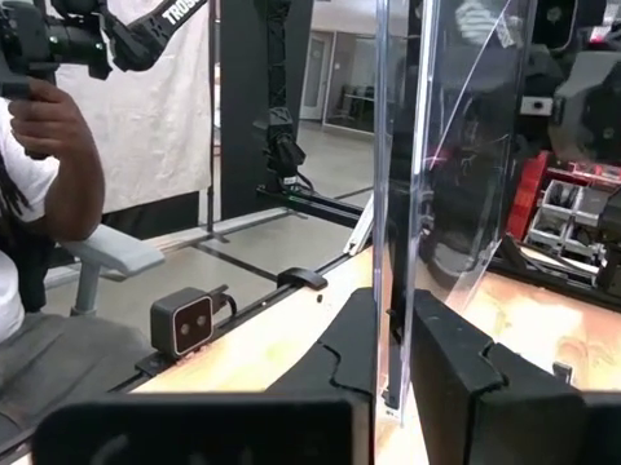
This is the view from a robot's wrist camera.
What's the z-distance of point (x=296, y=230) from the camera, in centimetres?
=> about 302 cm
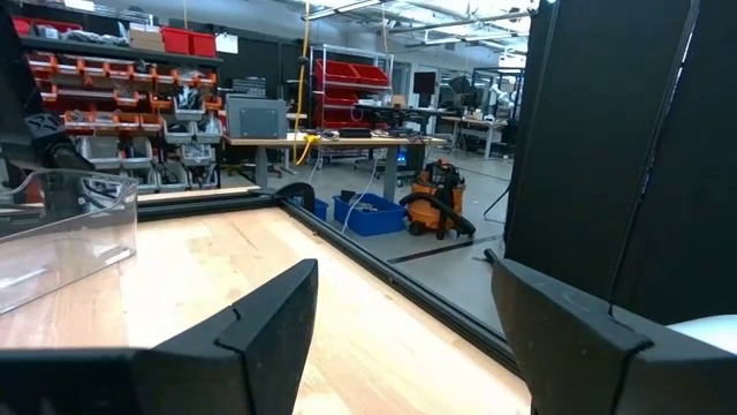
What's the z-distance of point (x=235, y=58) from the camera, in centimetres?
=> about 365 cm
